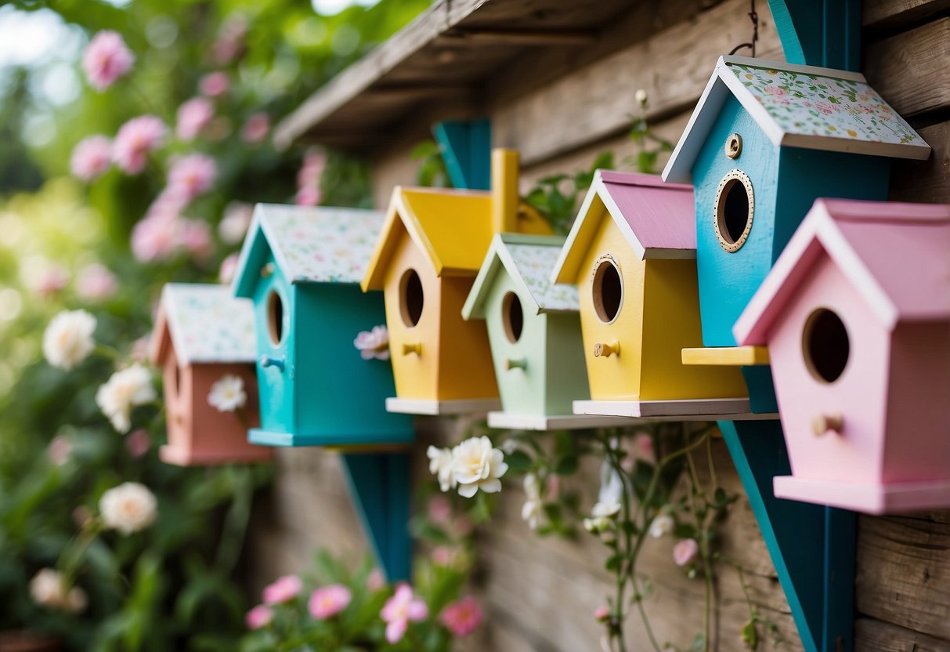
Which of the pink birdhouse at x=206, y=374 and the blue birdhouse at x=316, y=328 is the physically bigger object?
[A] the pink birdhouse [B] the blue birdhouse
B
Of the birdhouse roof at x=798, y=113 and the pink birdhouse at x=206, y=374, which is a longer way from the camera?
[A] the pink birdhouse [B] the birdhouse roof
A
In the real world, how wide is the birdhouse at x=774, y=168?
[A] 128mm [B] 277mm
A
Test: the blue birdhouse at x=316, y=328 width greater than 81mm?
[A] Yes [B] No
A
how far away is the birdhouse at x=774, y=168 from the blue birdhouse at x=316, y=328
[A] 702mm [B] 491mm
B
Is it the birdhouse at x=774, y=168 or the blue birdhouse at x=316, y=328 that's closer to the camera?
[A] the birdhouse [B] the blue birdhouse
A
